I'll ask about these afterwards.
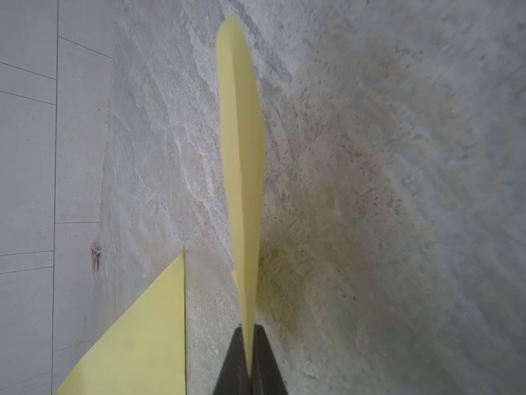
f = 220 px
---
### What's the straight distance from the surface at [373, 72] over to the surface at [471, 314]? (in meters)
About 0.099 m

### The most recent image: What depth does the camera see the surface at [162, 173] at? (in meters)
About 0.252 m

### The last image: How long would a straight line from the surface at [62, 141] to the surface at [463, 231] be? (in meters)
About 0.552 m

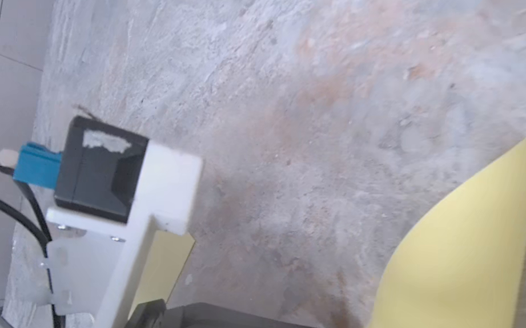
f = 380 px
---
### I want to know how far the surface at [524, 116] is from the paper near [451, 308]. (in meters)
About 0.081 m

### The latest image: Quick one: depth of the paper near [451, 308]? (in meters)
About 0.143 m

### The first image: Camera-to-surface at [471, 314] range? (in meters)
About 0.083 m

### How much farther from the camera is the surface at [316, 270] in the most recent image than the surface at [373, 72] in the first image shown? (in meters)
0.101 m

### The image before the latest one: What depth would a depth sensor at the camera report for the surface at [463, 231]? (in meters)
About 0.086 m

